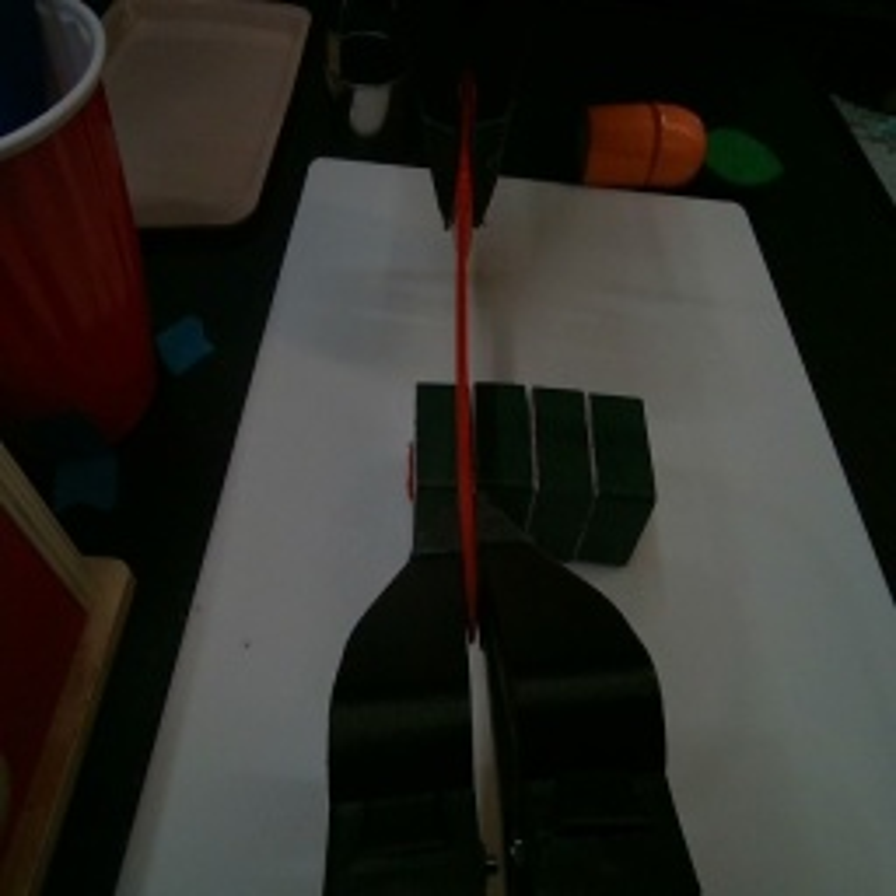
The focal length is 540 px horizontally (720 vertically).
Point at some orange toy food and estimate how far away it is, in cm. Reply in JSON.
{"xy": [642, 141], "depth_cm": 33.3}
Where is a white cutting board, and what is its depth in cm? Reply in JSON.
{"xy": [740, 631], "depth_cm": 20.3}
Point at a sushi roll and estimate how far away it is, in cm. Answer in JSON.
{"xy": [530, 470], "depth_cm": 18.0}
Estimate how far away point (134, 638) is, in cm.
18.8
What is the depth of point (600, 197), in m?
0.338
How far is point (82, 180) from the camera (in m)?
0.169
